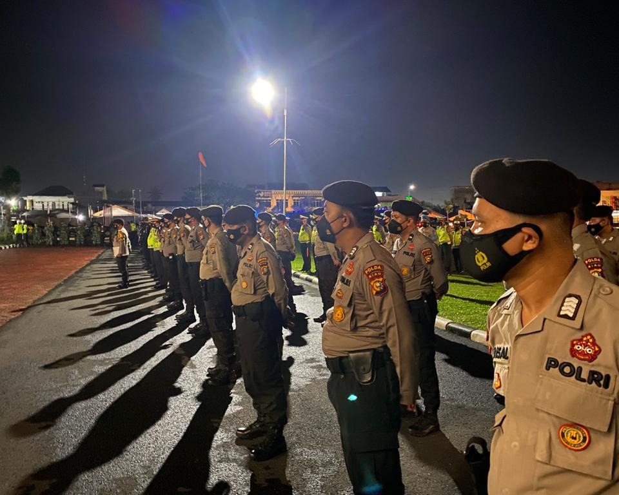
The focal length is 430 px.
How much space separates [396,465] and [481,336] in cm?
500

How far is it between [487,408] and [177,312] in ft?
24.8

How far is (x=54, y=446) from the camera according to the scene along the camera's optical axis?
3.96m

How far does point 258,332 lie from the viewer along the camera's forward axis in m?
4.11

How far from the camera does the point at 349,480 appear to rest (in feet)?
11.0

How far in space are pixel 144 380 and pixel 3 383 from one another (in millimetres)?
1787

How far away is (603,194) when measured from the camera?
42.9 metres

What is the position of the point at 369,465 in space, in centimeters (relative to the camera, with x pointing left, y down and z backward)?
(-33, 120, -240)

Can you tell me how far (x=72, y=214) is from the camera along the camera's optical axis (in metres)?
51.2

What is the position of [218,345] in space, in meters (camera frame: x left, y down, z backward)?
(1.24, 1.33, -5.92)

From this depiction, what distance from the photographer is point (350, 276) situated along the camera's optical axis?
267cm

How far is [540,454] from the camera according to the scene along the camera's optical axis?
121 cm

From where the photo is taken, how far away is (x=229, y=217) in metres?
4.58

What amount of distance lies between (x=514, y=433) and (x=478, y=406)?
3.68 meters

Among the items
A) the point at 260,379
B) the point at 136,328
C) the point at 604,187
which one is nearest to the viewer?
the point at 260,379

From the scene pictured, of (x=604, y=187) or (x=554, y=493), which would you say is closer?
(x=554, y=493)

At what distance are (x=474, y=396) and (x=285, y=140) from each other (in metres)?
19.4

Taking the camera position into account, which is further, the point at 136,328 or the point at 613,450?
the point at 136,328

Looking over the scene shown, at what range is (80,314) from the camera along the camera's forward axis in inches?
393

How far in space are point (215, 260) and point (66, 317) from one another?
5829mm

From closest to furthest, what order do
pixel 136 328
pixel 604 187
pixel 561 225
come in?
pixel 561 225, pixel 136 328, pixel 604 187

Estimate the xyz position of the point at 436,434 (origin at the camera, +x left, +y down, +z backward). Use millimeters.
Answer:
(-1186, 1753, -4062)
